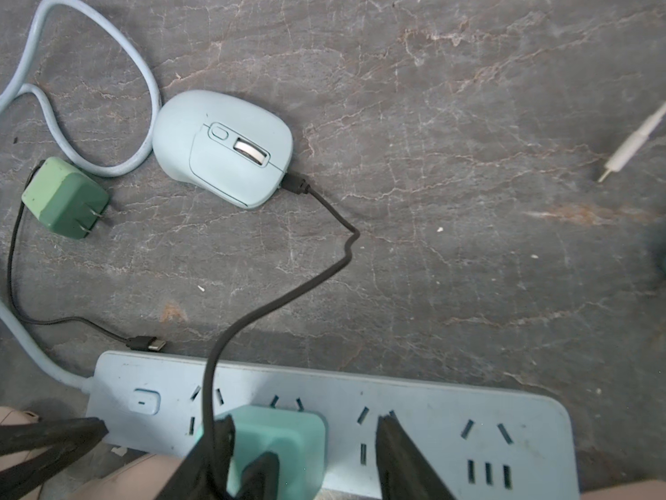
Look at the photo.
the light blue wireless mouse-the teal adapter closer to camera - the teal adapter
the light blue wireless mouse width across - 6 cm
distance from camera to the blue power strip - 13 cm
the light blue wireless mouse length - 9 cm
